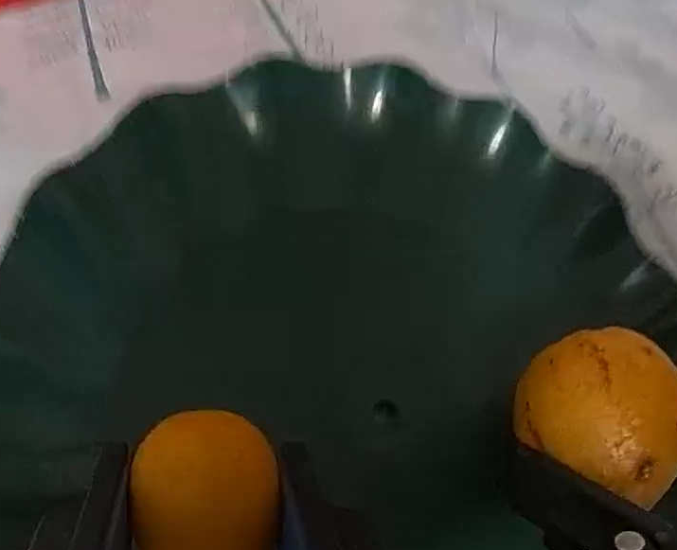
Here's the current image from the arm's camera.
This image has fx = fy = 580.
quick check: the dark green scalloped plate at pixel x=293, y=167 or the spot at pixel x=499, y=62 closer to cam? I'd say the dark green scalloped plate at pixel x=293, y=167.
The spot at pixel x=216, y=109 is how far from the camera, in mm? About 188 mm.
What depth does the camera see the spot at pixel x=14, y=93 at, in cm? Roughly 20.3 cm from the viewpoint.
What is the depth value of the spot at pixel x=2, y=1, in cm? The depth is 21.8 cm.
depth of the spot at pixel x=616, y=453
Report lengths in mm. Looks like 136 mm.
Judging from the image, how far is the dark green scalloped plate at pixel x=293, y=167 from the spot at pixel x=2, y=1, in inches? Estimated: 6.6 in.
